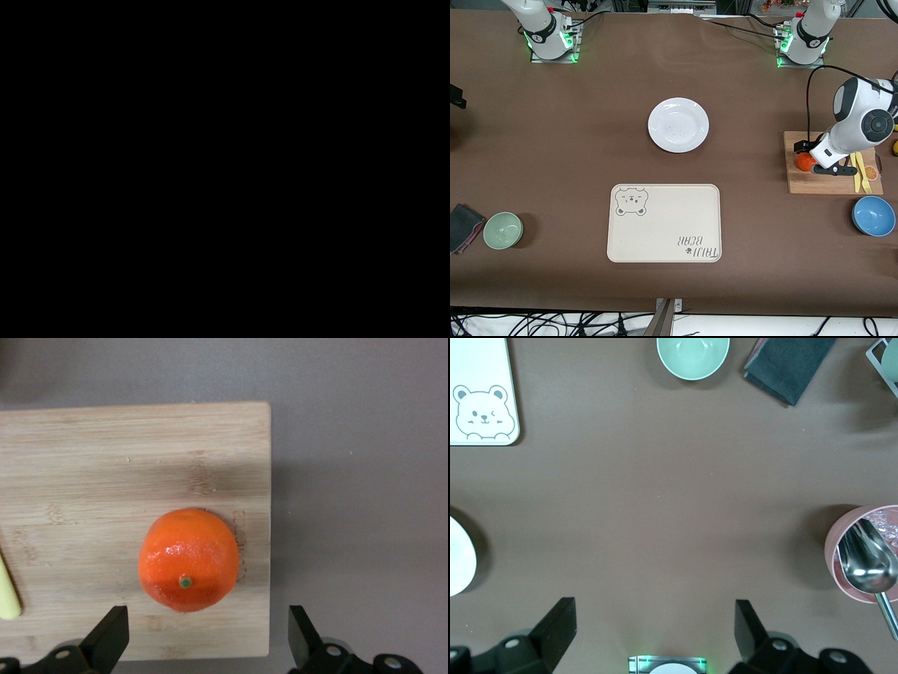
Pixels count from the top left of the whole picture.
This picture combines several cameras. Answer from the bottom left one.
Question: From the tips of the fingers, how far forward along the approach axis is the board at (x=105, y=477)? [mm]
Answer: 57mm

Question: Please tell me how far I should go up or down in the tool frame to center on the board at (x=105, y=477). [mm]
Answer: Up 82mm

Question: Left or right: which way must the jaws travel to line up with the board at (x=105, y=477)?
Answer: Left

